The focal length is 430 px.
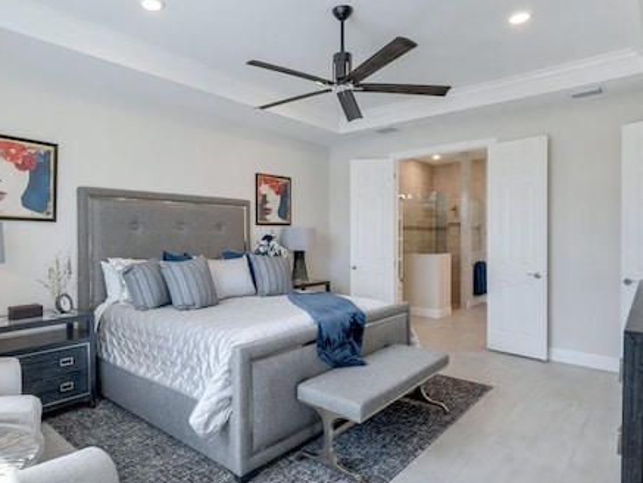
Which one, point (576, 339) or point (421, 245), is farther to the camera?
point (421, 245)

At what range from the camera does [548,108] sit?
4.49 metres

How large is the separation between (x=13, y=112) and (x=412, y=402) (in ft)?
12.1

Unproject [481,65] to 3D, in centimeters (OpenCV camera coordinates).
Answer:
(136, -152, 384)

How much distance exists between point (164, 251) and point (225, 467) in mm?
2151

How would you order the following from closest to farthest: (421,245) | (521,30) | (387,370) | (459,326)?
(387,370)
(521,30)
(459,326)
(421,245)

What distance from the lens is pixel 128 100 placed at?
368cm

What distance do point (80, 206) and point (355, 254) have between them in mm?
3437

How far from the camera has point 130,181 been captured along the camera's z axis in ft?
12.1

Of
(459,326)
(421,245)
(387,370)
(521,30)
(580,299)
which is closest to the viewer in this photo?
(387,370)

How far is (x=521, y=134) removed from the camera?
4644 mm

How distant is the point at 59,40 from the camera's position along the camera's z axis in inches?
105

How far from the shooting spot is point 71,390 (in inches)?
113

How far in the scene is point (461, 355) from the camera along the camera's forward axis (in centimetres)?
461

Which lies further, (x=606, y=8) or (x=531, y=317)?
(x=531, y=317)

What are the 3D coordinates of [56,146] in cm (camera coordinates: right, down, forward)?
(-211, -76, 318)

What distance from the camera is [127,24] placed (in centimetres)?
282

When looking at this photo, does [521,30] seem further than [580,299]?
No

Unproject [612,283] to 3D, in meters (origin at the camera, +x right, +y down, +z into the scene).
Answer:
(2.66, 0.39, 4.24)

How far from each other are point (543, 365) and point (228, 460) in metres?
3.34

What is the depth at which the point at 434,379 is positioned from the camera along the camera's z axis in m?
3.82

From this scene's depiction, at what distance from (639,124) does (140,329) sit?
434 cm

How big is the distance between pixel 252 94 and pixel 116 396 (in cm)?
291
